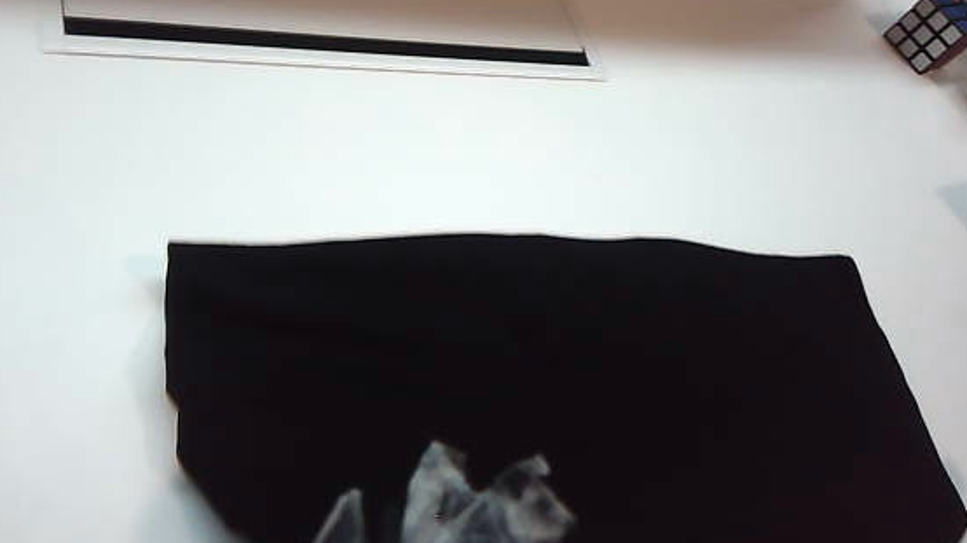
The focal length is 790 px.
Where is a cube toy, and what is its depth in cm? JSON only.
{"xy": [941, 25], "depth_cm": 79.0}
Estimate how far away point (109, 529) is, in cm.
33.4
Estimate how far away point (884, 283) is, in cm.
61.7
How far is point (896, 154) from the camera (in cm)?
72.4
